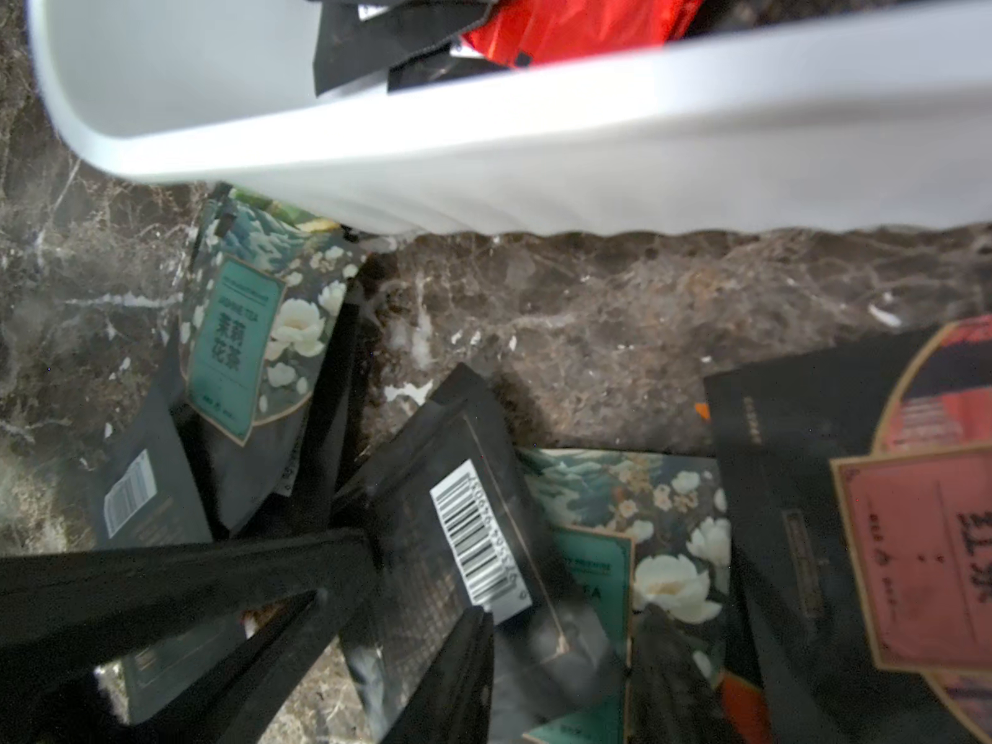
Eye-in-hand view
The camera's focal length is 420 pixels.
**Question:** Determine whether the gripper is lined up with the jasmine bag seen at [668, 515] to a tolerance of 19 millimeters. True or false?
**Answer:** False

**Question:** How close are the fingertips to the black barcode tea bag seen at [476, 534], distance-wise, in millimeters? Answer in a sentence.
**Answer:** The distance from the fingertips to the black barcode tea bag seen at [476, 534] is 31 millimeters.

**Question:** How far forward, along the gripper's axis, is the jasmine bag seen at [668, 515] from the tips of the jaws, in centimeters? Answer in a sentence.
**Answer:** Depth-wise, along the approach, the jasmine bag seen at [668, 515] lies in front of the fingers by 1.2 centimeters.

